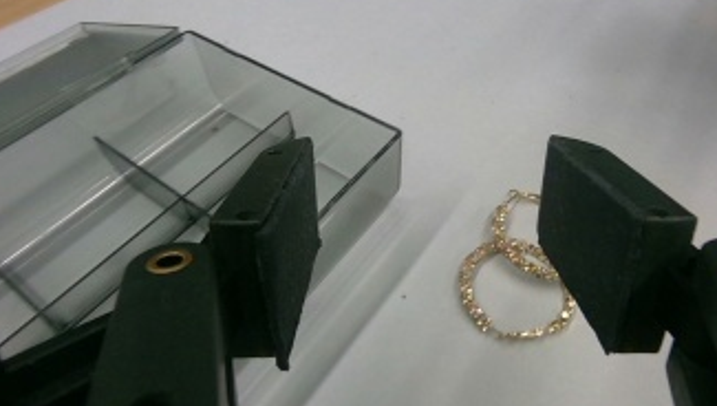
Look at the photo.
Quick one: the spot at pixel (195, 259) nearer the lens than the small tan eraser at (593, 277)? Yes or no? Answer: I can't spot any small tan eraser.
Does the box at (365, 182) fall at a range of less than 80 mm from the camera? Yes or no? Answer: No
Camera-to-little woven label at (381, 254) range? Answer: I can't see the little woven label here.
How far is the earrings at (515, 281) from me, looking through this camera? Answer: 184 mm
